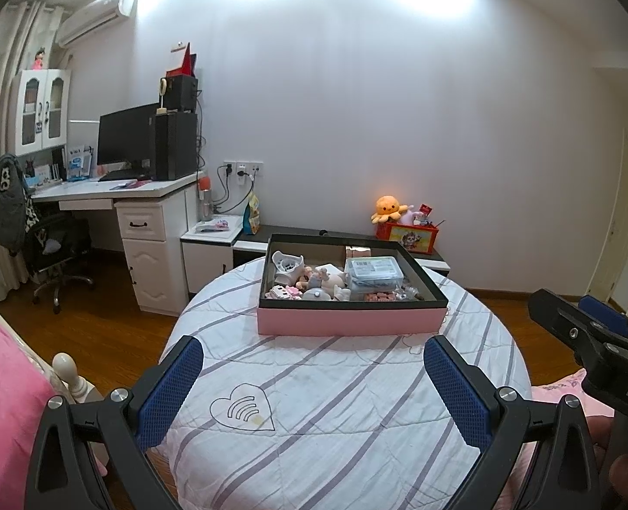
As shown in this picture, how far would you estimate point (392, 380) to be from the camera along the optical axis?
11.60 inches

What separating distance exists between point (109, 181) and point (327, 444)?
1.785 meters

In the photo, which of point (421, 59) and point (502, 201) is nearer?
point (421, 59)

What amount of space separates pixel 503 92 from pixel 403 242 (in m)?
1.320

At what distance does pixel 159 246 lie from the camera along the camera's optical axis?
1.164 metres

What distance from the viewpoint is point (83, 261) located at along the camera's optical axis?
1.386 m

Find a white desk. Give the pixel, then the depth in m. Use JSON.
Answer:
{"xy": [114, 188], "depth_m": 1.093}

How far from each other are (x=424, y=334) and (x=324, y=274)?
0.189m

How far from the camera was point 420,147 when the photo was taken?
1444 mm

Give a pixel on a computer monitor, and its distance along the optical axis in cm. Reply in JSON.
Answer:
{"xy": [127, 136], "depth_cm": 126.3}

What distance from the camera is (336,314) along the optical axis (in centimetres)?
35.1

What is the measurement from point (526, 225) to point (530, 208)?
13.9 cm

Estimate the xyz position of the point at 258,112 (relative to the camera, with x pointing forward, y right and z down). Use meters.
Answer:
(1.384, -0.322, -0.840)

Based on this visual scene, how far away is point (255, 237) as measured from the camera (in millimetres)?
1462

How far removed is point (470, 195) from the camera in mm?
1542

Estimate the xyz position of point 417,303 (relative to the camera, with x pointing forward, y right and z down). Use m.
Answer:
(0.358, 0.149, 0.069)

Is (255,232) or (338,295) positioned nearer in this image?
(338,295)

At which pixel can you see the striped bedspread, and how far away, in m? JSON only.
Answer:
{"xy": [317, 409], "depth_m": 0.251}

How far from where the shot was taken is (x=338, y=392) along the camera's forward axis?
0.899ft

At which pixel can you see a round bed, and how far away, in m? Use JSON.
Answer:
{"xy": [343, 409], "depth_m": 0.253}

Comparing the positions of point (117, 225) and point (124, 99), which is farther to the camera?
point (117, 225)

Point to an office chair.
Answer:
(53, 253)
